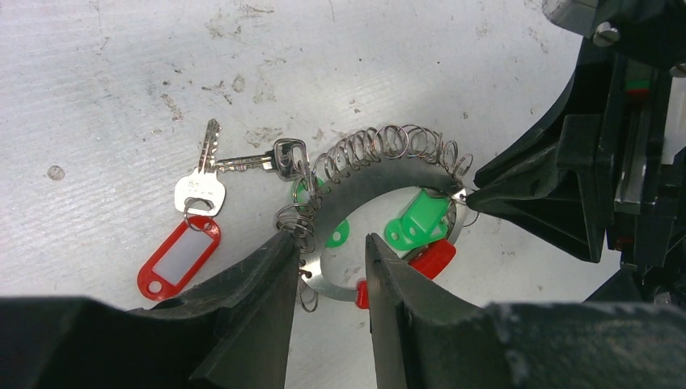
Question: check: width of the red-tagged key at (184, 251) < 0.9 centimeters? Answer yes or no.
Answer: No.

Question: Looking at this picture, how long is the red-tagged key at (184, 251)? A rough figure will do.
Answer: Approximately 5 centimeters.

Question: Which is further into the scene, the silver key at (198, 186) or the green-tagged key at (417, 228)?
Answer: The green-tagged key.

